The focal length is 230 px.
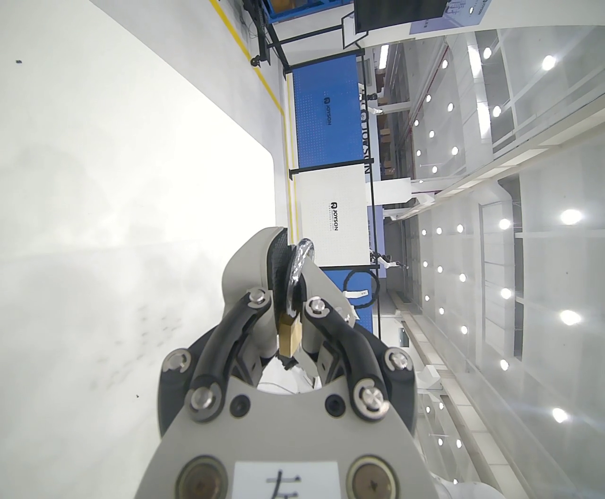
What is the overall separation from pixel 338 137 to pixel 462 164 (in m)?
2.787

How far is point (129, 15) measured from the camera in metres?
0.877

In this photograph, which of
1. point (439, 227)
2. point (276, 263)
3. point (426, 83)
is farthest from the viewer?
point (439, 227)

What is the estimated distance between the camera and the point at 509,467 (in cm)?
310.5

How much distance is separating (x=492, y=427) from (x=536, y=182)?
13.792 ft

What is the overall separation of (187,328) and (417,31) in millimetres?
3927

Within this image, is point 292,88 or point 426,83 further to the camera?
point 426,83

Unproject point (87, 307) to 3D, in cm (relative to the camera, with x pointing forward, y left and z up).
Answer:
(19.8, 19.0, -5.3)

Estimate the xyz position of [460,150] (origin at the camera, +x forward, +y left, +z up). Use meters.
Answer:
(4.108, -3.141, 1.874)

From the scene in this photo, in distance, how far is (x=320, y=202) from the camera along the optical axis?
10.200 feet

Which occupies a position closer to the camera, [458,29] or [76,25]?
[76,25]

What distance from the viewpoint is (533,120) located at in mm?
2652

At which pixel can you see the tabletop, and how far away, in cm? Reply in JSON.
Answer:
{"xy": [117, 188], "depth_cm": 22.8}

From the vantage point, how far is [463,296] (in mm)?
4628

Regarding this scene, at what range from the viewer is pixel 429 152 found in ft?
16.599

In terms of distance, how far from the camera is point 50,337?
0.168 meters

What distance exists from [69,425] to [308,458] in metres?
0.257

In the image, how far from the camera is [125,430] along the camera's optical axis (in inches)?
8.90
